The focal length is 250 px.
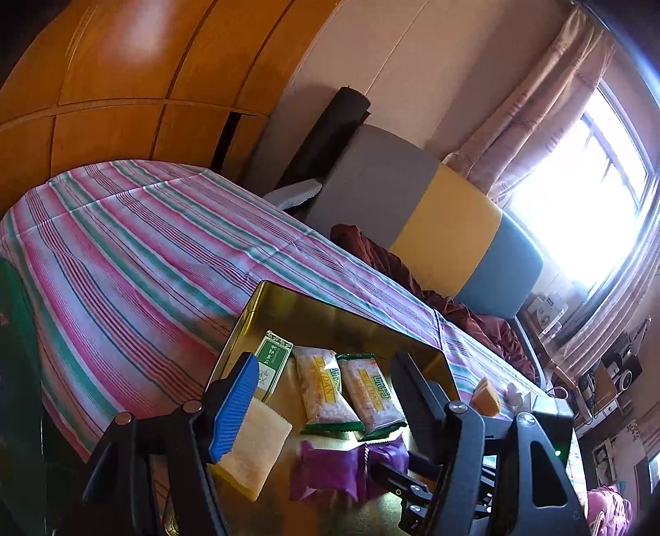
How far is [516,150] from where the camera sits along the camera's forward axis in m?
0.786

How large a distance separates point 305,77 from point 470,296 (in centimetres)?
139.8

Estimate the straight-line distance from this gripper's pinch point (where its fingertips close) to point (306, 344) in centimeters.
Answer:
18.5

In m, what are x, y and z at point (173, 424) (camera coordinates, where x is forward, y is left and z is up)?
(0.065, 0.050, -0.046)

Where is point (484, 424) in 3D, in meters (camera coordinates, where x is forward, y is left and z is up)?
(0.063, -0.053, -0.045)

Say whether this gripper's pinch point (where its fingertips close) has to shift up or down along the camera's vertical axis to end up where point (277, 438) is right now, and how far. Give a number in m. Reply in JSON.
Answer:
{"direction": "down", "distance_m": 0.078}

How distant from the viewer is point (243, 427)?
160 millimetres

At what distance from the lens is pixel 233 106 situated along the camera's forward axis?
2.680ft

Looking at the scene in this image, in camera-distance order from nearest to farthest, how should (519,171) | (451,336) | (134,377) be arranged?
(134,377) → (451,336) → (519,171)

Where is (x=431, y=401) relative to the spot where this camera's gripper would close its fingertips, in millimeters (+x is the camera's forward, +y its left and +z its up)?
(-50, -39, -7)

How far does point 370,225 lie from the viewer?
3.358ft

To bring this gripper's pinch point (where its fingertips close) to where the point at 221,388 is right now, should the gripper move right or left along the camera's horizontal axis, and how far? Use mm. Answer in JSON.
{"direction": "left", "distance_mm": 40}

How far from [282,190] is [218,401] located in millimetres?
764

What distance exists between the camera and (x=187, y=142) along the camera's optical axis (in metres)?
0.730

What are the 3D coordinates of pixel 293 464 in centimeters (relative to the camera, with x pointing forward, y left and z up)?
(18.8, 2.8, -15.9)

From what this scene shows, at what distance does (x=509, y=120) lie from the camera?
0.754m

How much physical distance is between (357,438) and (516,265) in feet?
3.813

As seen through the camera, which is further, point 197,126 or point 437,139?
point 437,139

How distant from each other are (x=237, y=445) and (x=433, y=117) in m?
1.406

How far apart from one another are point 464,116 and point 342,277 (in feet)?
3.817

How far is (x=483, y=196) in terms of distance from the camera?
3.050 feet

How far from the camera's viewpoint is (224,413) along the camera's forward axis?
7.9cm

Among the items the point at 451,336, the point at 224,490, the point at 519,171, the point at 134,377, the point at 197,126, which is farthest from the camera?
the point at 519,171

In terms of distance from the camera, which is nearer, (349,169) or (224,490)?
(224,490)

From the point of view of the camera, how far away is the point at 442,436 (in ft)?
0.225

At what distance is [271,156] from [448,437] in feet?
4.788

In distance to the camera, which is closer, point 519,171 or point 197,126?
point 197,126
